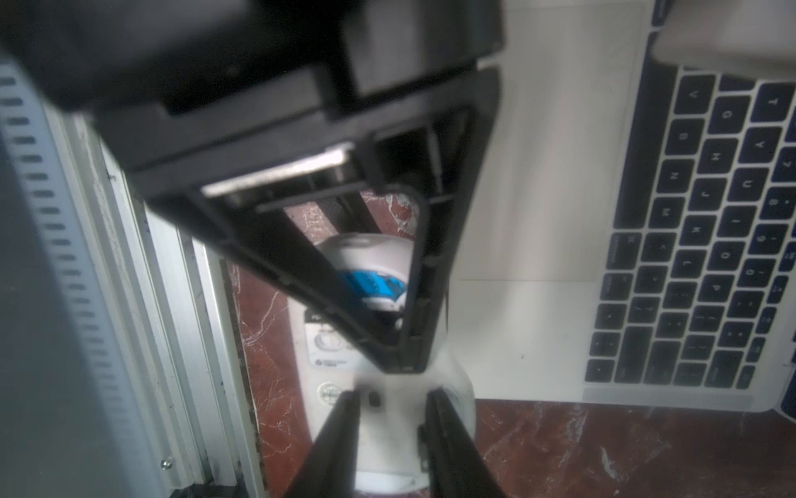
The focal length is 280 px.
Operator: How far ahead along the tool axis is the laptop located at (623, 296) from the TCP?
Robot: approx. 8.0 cm
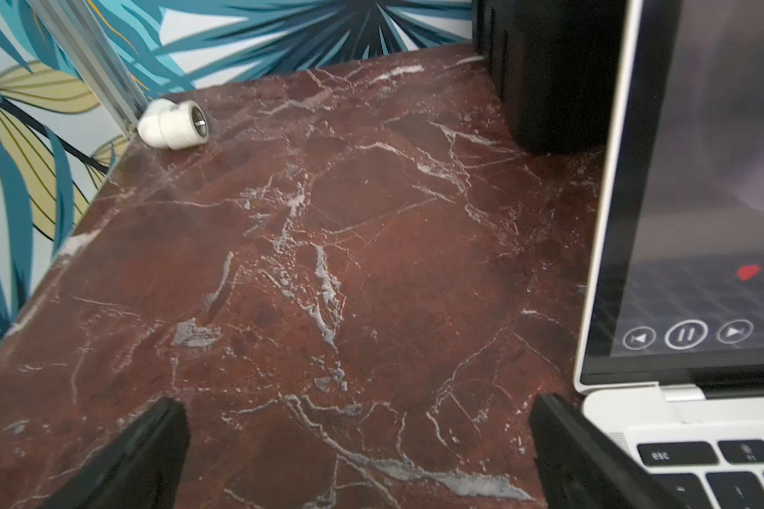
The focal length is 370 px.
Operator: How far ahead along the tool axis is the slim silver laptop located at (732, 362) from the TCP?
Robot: approx. 4.3 cm
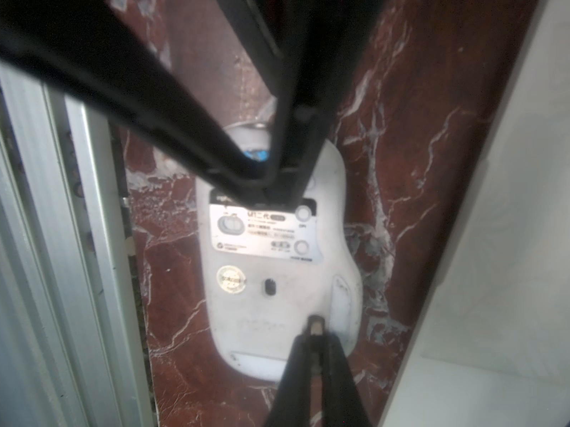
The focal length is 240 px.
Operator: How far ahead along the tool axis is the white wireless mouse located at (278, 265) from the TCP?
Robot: approx. 0.7 cm
